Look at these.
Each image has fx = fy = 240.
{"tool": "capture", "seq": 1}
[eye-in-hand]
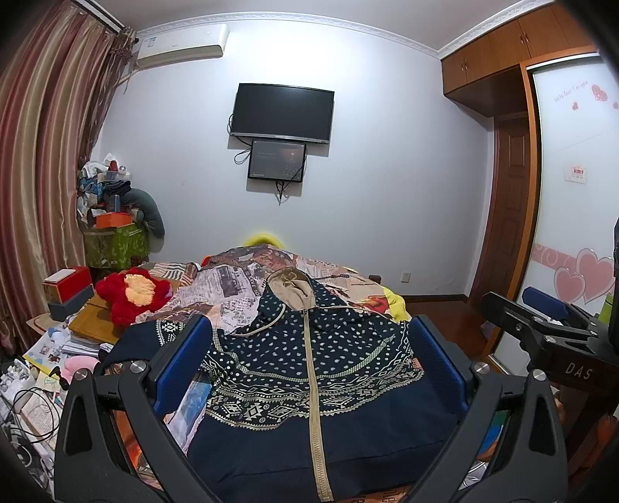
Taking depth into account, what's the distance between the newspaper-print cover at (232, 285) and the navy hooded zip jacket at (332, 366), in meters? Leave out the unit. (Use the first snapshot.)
0.52
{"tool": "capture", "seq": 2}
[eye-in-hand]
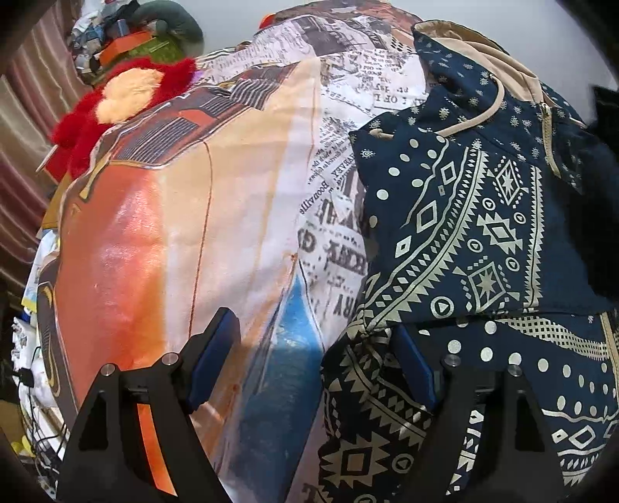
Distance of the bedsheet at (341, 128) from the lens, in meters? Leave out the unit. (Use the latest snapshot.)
0.20
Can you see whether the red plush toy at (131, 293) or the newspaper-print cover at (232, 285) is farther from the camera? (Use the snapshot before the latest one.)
newspaper-print cover
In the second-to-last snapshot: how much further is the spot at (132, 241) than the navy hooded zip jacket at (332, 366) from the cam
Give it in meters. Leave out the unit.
0.92
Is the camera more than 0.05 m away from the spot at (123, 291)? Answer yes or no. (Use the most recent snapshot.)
Yes.
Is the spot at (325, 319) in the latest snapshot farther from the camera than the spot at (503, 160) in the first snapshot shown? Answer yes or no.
No.
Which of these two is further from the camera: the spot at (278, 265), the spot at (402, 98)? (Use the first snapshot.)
spot at (402, 98)
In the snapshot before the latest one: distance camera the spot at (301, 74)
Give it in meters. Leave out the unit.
1.52
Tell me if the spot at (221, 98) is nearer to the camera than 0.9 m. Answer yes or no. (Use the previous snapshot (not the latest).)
No.
